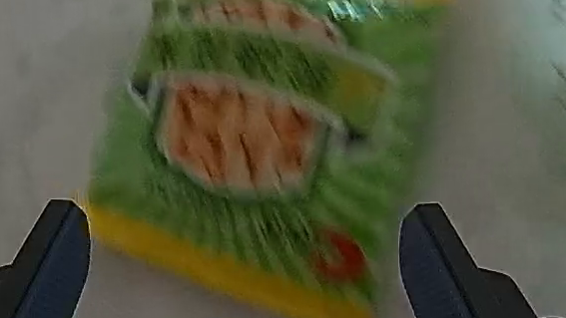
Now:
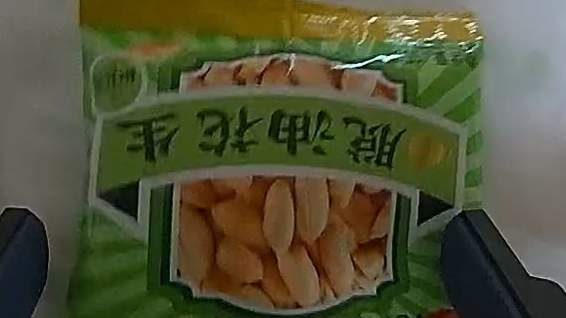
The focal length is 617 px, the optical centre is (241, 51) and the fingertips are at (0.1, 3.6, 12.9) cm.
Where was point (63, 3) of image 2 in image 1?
[30, 72]
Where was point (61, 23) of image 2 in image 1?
[33, 84]
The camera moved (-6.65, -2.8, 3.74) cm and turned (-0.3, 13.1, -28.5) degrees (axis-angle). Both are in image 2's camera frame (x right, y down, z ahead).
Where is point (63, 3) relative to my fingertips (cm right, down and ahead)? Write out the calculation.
In image 1: (30, 72)
Lens distortion: small
With the camera's turn undone = (30, 72) rotated by (0.3, -13.1, 28.5) degrees = (-119, -81)
Shift in x = -119 − 63 = -182 px
Pixels from centre = -119 − 241 = -360 px
Depth = (focal length × move right − pixels from centre × move ahead) / shift = (617 × (-6.65) − (-360) × 3.74) / (-182) = (-4103.05 − (-1346.4)) / (-182) = -2756.65 / (-182) = 15.1 cm
Right of the camera = (x − centre x) × depth / focal length = (63 − 241) × 15.1 / 617 = -4.4 cm
Down from the camera = (y − centre y) × depth / focal length = (3 − 51) × 15.1 / 617 = -1.2 cm
Offset = (right, down, depth) − fingertips = (-4.4, -1.2, 15.1) − (0.1, 3.6, 12.9) = (-4.5, -4.8, 2.2) cm
Is that point where the fingertips would close? no
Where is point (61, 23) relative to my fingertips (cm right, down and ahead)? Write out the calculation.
In image 1: (33, 84)
Lens distortion: small
With the camera's turn undone = (33, 84) rotated by (0.3, -13.1, 28.5) degrees = (-123, -68)
Shift in x = -123 − 61 = -184 px
Pixels from centre = -123 − 241 = -364 px
Depth = (focal length × move right − pixels from centre × move ahead) / shift = (617 × (-6.65) − (-364) × 3.74) / (-184) = (-4103.05 − (-1361.36)) / (-184) = -2741.69 / (-184) = 14.9 cm
Right of the camera ≈ -4.5 cm
Down from the camera ≈ -0.7 cm
Offset = (right, down, depth) − fingertips = (-4.5, -0.7, 14.9) − (0.1, 3.6, 12.9) = (-4.6, -4.3, 2.0) cm
Is that point where the fingertips would close? no
